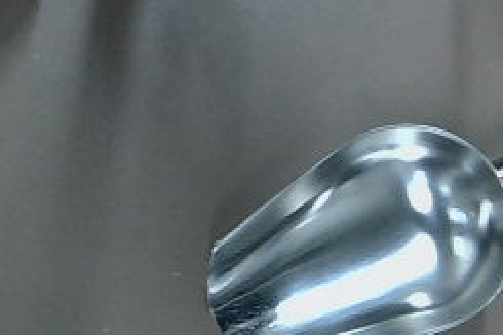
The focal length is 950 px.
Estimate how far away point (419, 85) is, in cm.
50.3
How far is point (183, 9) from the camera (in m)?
0.51
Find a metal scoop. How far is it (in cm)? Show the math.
Position in the image: (391, 243)
Opposite edges: (419, 127), (475, 316)
Span in pixels = √((475 - 419)² + (316 - 127)²) = 197 px
Real span ≈ 9.1 cm
Depth = focal length · real span / span in pixels = 950 · 9.1 / 197 = 43.9 cm
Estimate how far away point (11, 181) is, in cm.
48.0
